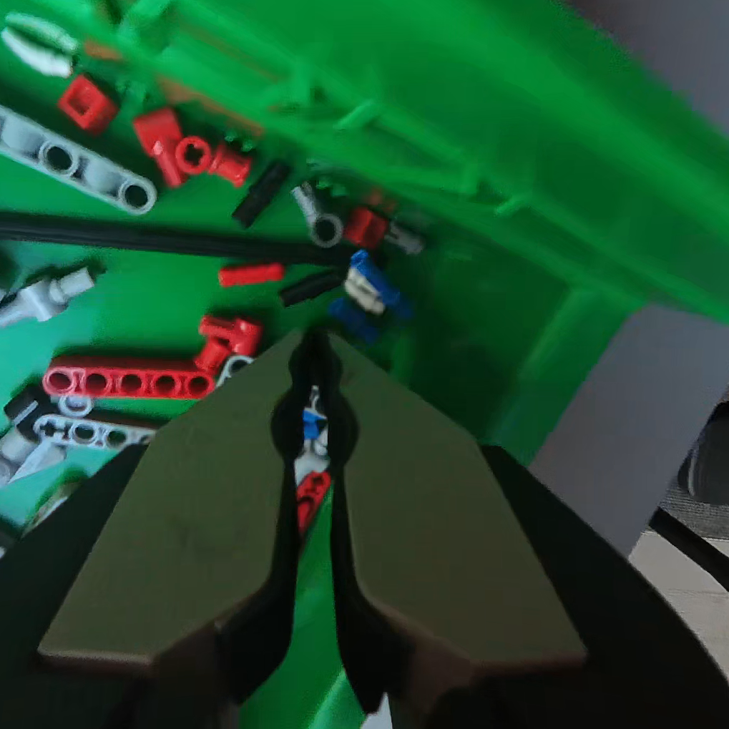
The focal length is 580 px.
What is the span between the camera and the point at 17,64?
112 mm

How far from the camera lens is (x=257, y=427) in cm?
9.8

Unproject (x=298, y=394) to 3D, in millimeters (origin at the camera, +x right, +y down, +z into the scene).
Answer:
(-14, 6, 112)

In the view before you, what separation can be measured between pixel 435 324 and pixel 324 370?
0.040m

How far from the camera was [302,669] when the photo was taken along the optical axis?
15.0 centimetres

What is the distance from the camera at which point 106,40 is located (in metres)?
0.082

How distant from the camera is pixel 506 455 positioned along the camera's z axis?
96mm

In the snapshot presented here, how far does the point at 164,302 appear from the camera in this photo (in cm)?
13.8

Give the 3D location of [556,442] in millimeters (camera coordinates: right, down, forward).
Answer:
(63, 27, 199)

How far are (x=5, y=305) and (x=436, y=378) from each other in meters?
0.101

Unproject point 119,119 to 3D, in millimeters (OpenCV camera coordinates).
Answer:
(-53, -51, 120)

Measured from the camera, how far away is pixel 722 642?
1.714 m

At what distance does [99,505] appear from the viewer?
0.263ft

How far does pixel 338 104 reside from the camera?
68 mm
